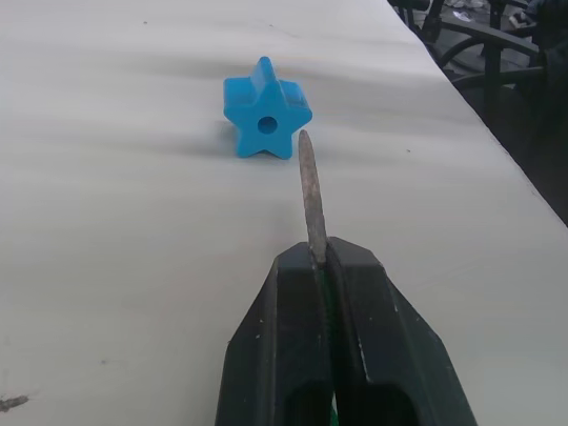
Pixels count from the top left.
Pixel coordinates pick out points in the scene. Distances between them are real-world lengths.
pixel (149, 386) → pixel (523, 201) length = 0.15 metres
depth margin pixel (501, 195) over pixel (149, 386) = 0.08 metres
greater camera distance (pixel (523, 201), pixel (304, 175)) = pixel (523, 201)
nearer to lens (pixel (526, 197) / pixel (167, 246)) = pixel (167, 246)
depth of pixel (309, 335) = 0.06 metres
